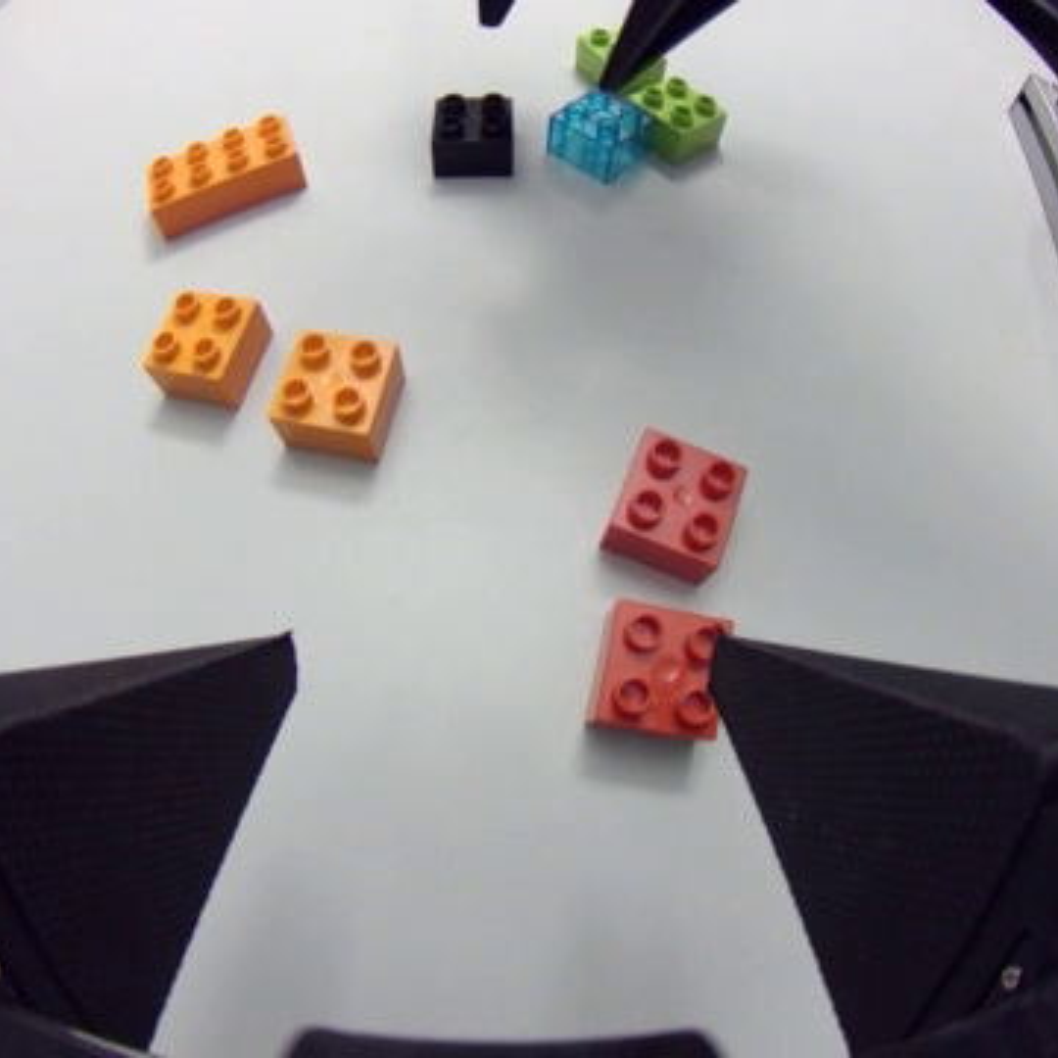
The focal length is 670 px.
### How far are the square red plastic brick at (x=668, y=527) and the small orange brick at (x=213, y=336) from each other?
Options: 1.7 inches | 3.1 inches | 1.0 inches | 5.7 inches
5.7 inches

### Depth of the small orange brick at (x=213, y=336) from the viewer?
Options: 4.3 inches | 7.4 inches
7.4 inches

### Before the grasp: does the square red plastic brick at (x=668, y=527) fit within a 0.61 inches grip aperture?
Options: Yes | No
No

